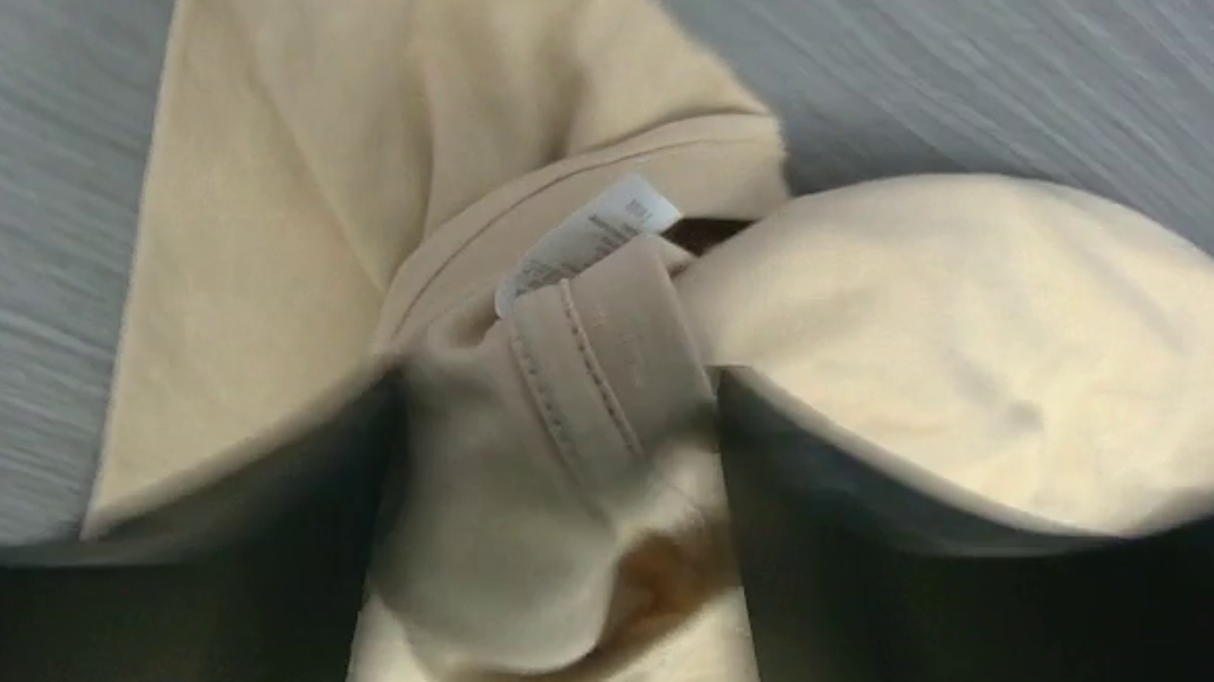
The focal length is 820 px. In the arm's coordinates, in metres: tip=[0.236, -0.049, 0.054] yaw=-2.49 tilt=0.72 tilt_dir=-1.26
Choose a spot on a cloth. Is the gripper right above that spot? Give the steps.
Cloth: at (408, 75)
Spot straight below the gripper: (561, 383)
Gap right in the picture ≈ -0.022 m
Gap up in the picture ≈ 0.056 m
Picture right, in the arm's axes = (cos(yaw), sin(yaw)) = (cos(-2.49), sin(-2.49)) = (-0.795, -0.606)
Picture up, in the arm's axes = (-sin(yaw), cos(yaw)) = (0.606, -0.795)
Move = gap right * picture right + gap up * picture up = -0.022 * (-0.795, -0.606) + 0.056 * (0.606, -0.795) = (0.051, -0.031) m
Goal = tip + move = (0.236, -0.049) + (0.051, -0.031) = (0.287, -0.080) m
Distance to move = sqrt(0.051^2 + (-0.031)^2) = 0.060 m
Lined up (within 0.02 m)? 0.060 >= 0.02, so no
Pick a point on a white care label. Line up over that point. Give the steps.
White care label: at (630, 206)
Spot straight below the gripper: (561, 383)
Gap right in the picture ≈ 0.012 m
Gap up in the picture ≈ 0.032 m
Picture right, in the arm's axes = (cos(yaw), sin(yaw)) = (cos(-2.49), sin(-2.49)) = (-0.795, -0.606)
Picture up, in the arm's axes = (-sin(yaw), cos(yaw)) = (0.606, -0.795)
Move = gap right * picture right + gap up * picture up = 0.012 * (-0.795, -0.606) + 0.032 * (0.606, -0.795) = (0.010, -0.033) m
Goal = tip + move = (0.236, -0.049) + (0.010, -0.033) = (0.246, -0.082) m
Distance to move = sqrt(0.010^2 + (-0.033)^2) = 0.034 m
Lined up before the move (within 0.02 m)? 0.034 >= 0.02, so no
